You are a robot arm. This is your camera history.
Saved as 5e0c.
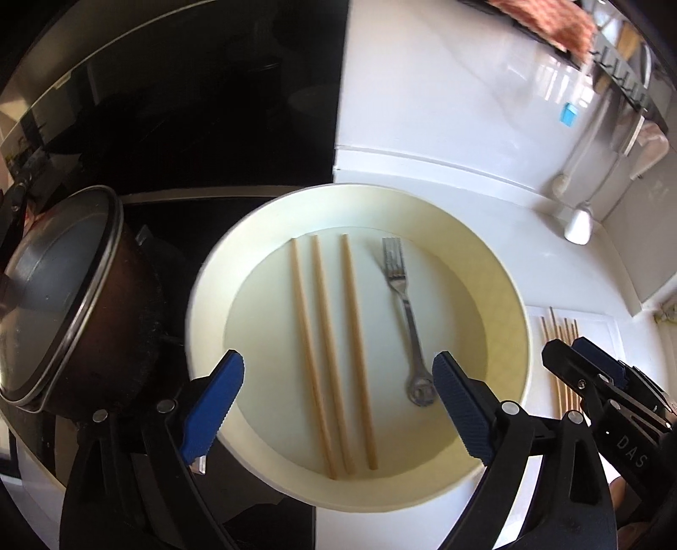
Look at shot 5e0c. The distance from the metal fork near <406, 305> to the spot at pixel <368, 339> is 53mm.
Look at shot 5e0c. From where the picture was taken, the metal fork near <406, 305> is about 248mm away.
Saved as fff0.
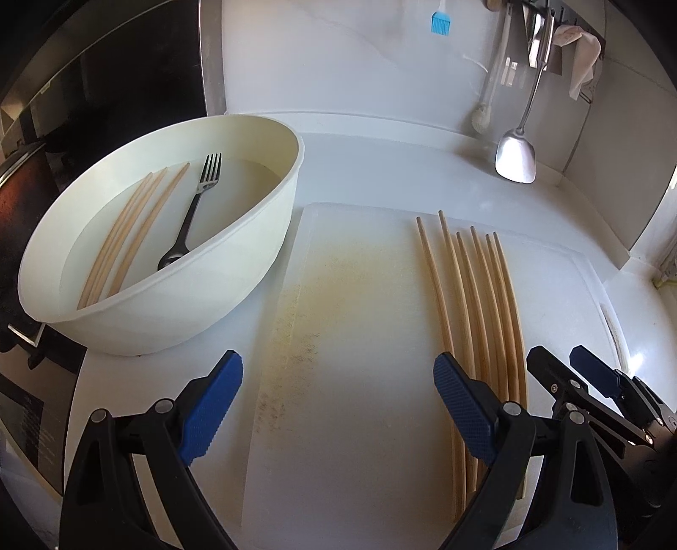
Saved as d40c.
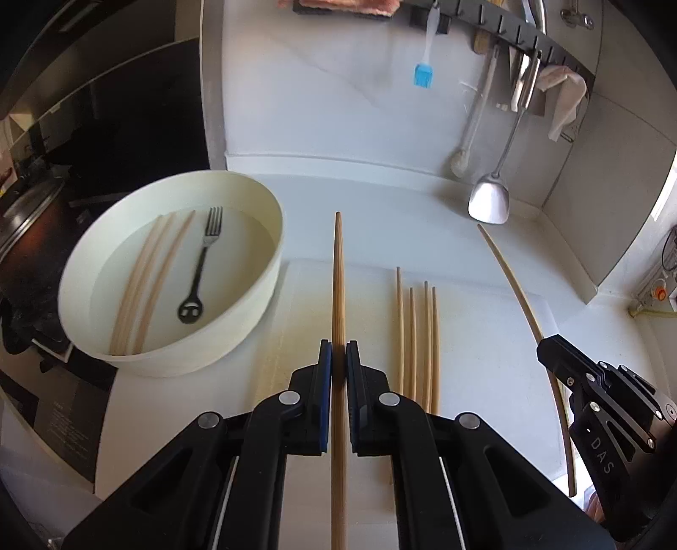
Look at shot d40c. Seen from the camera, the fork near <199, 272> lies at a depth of 259mm.
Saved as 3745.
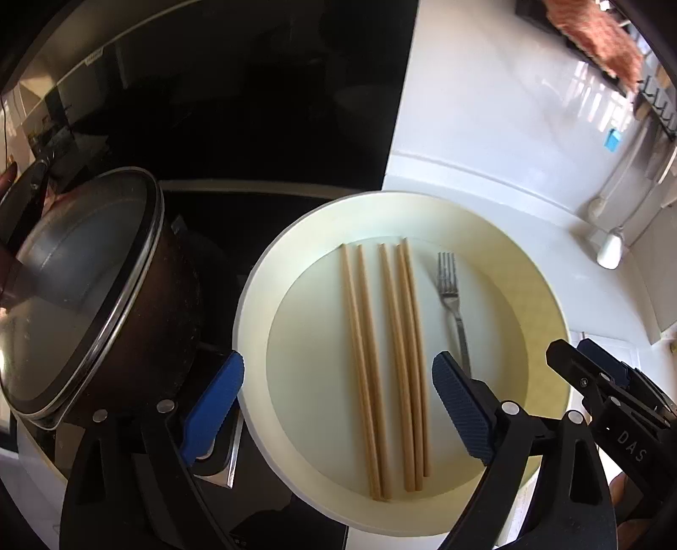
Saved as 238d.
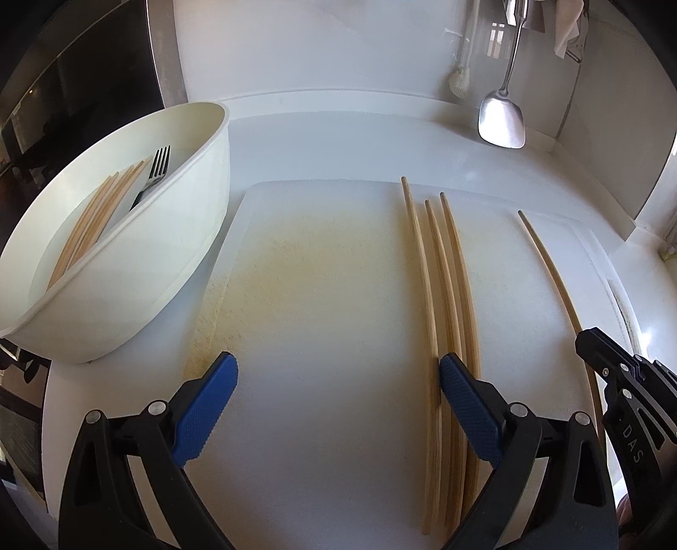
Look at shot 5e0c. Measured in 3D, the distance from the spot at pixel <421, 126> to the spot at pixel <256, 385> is 408mm.
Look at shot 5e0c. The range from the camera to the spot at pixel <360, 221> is 288mm.
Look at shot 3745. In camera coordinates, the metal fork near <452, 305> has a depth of 238mm.
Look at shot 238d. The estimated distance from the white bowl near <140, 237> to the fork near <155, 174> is 170mm.
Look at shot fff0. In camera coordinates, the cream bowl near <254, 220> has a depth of 123mm.
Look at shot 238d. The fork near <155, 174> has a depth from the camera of 199mm.
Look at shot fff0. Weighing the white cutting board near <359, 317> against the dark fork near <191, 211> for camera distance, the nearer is the white cutting board.
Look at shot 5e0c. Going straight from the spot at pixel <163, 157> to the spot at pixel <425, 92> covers 398mm.
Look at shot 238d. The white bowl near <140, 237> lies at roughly 92mm from the camera.
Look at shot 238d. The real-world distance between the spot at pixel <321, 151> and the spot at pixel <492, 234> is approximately 192mm.
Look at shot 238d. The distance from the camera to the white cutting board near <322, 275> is 148mm.
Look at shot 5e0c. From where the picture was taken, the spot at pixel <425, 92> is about 288mm away.
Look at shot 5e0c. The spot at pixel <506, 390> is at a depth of 176mm.
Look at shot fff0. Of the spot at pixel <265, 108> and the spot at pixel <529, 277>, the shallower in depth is the spot at pixel <529, 277>.
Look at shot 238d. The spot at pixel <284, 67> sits 295mm from the camera.
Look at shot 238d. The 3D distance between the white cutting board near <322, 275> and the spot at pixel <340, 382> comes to 61mm.
